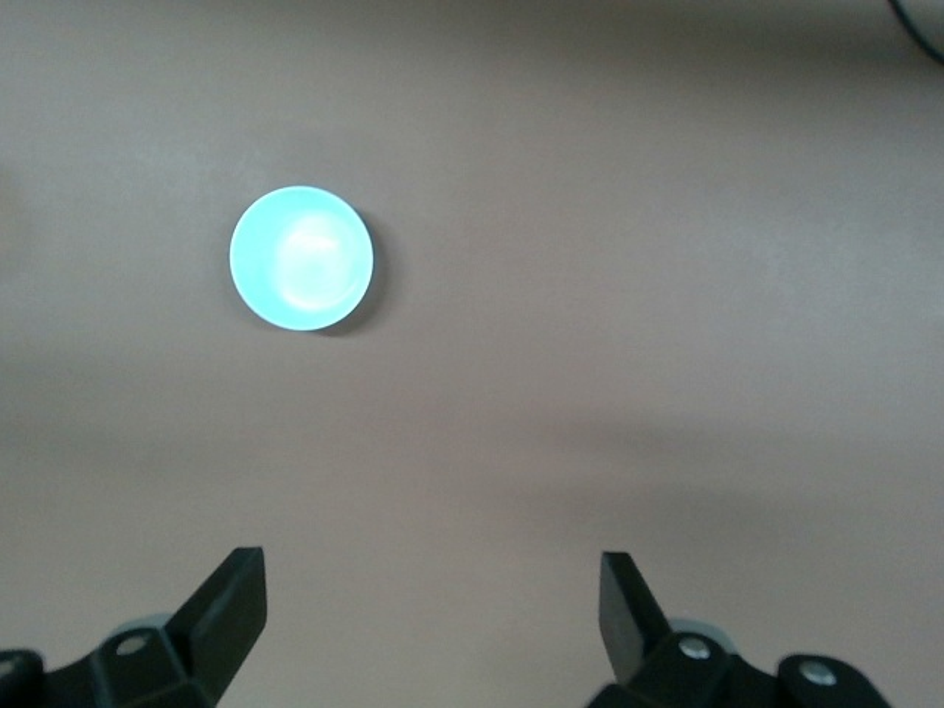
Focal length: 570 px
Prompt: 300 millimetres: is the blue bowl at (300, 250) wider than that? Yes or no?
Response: No

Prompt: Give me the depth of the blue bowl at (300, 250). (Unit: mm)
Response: 520 millimetres

